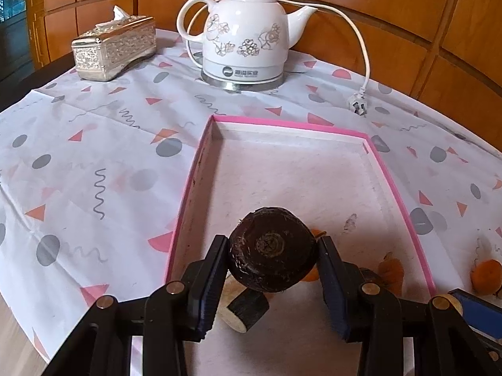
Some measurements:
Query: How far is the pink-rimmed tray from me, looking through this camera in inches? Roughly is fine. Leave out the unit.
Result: 10
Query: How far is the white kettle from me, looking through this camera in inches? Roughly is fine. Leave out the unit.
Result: 12
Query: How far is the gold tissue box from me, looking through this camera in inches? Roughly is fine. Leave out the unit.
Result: 13
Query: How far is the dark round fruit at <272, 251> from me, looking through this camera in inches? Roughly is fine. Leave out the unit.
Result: 4
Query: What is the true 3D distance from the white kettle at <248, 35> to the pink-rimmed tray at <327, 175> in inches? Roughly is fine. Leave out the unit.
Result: 9
